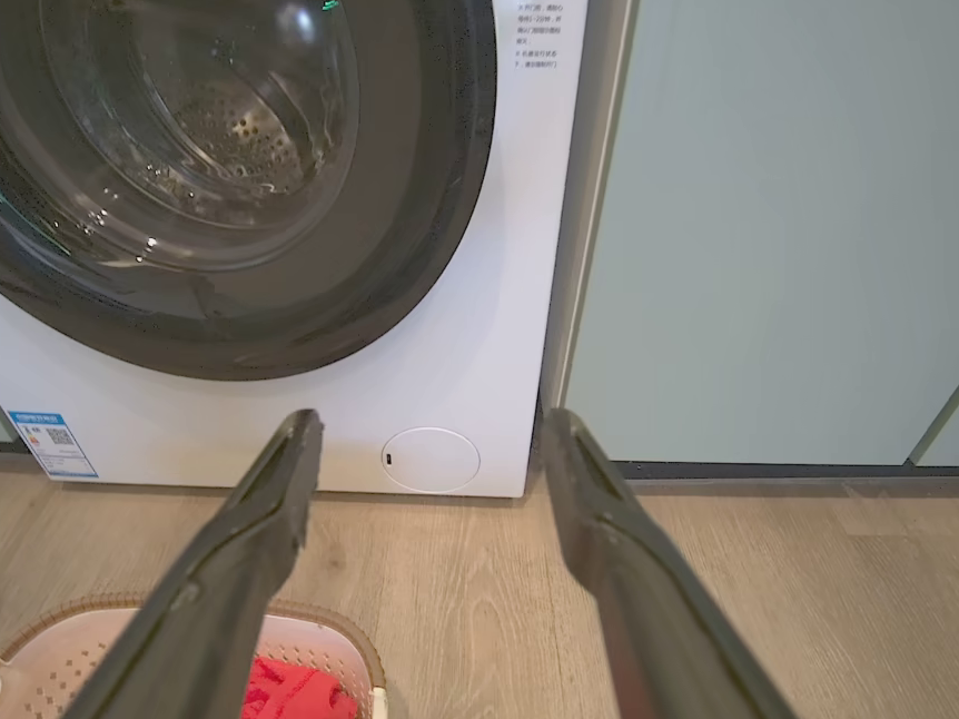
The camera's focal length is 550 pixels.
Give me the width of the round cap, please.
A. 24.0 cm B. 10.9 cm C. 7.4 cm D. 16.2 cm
B.
